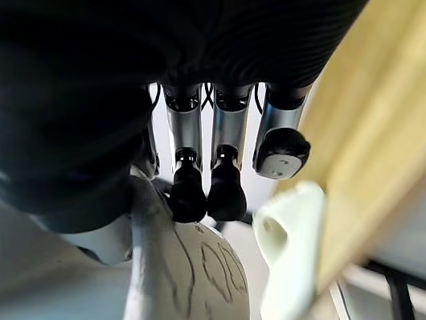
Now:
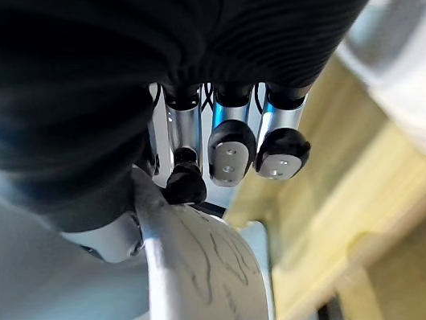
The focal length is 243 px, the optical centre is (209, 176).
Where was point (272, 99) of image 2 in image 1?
on the gripper
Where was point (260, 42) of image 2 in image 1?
on the gripper
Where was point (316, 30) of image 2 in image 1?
on the gripper
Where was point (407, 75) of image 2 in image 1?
out of view
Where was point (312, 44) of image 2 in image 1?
on the gripper
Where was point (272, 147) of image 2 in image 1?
on the gripper
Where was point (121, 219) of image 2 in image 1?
on the gripper
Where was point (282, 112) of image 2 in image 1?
on the gripper
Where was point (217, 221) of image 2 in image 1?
on the gripper
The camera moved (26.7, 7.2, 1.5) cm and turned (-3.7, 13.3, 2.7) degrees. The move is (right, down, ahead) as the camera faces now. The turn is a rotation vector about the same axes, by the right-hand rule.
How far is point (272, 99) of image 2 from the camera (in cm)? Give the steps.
In image 1: it moves with the camera, so can't triangulate
Depth by eye ≈ 10.3 cm
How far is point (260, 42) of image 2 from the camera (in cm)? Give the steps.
In image 1: it moves with the camera, so can't triangulate
Depth by eye ≈ 6.0 cm
